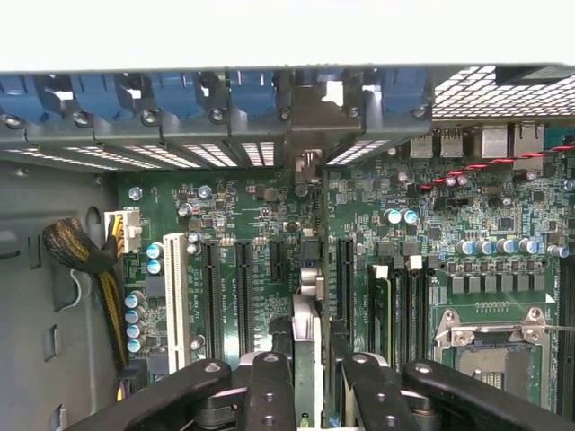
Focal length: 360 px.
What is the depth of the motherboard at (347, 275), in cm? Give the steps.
True span ≈ 27.5 cm
Endpoints: (123, 269), (559, 281)
Apparent span = sqrt((559 - 123)^2 + (281 - 269)^2) = 436 px
Distance from the camera = focal length * true span / apparent span = 360 * 27.5 / 436 = 22.7 cm
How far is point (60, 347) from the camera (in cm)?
16.5
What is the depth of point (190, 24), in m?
0.064
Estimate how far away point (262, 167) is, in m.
0.209
